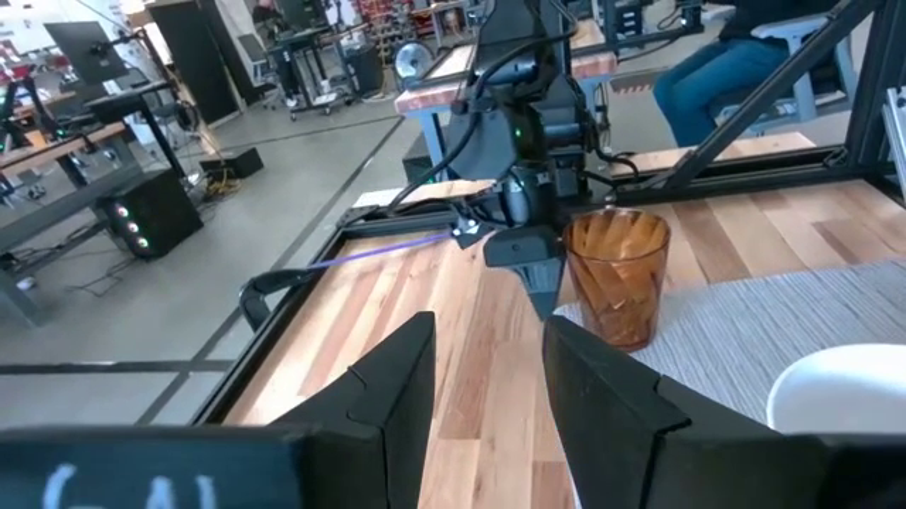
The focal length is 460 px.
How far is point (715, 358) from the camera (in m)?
0.418
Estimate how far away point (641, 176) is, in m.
0.717
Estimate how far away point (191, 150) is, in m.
5.316
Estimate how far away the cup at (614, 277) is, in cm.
41.5
